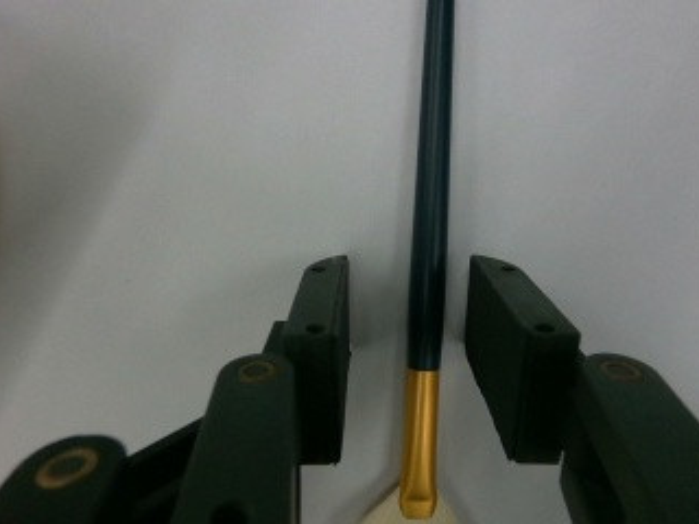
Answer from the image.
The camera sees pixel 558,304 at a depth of 10.8 cm.
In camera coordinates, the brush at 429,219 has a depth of 10.5 cm.
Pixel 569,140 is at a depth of 10.5 cm.
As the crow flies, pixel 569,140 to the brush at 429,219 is 3.7 cm.
